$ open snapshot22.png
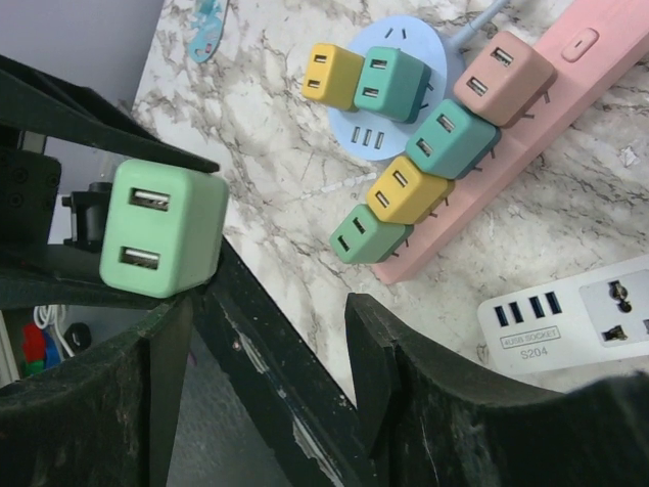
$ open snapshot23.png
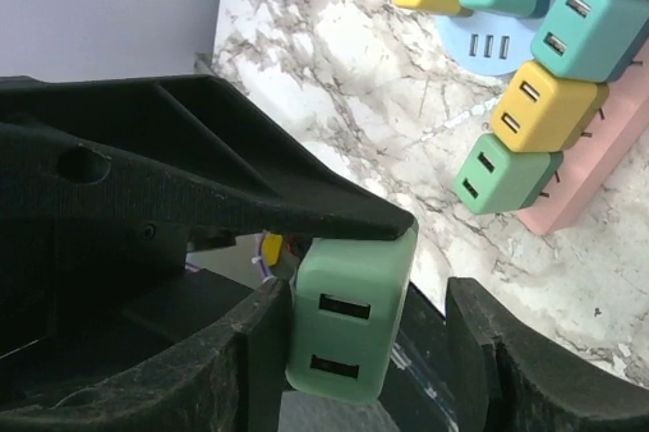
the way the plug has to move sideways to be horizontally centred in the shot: left.
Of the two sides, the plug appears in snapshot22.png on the left.
